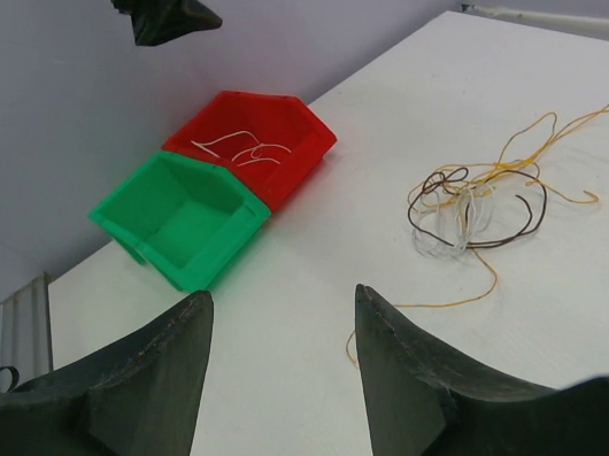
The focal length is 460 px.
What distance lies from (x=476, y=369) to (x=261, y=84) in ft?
1.989

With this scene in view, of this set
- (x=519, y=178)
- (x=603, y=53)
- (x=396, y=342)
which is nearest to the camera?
(x=396, y=342)

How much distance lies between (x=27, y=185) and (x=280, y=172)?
1.069ft

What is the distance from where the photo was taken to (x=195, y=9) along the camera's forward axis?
1.287ft

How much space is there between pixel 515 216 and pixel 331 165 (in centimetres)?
22.1

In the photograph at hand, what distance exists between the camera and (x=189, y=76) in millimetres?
584

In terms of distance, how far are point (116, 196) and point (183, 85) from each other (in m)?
0.169

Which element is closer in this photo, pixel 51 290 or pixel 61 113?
pixel 61 113

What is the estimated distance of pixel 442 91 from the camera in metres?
0.555

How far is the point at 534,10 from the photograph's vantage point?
0.616 meters

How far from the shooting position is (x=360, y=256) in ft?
1.400

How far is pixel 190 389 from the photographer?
114 mm

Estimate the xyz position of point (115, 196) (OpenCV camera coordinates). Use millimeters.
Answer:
(-224, -37, 534)

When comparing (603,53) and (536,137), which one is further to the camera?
(603,53)

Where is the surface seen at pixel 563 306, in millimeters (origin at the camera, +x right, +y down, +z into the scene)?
(184, 56, 322)

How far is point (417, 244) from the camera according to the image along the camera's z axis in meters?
0.411

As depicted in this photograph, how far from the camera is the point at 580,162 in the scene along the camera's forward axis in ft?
1.319

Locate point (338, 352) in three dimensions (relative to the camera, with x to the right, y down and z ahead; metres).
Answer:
(0.027, 0.101, 0.367)

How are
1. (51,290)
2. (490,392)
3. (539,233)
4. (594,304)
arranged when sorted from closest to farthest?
(490,392), (594,304), (539,233), (51,290)

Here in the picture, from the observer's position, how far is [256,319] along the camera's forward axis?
424 mm

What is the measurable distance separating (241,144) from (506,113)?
332 millimetres

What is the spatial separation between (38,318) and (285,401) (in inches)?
15.00

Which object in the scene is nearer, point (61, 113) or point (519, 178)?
point (519, 178)
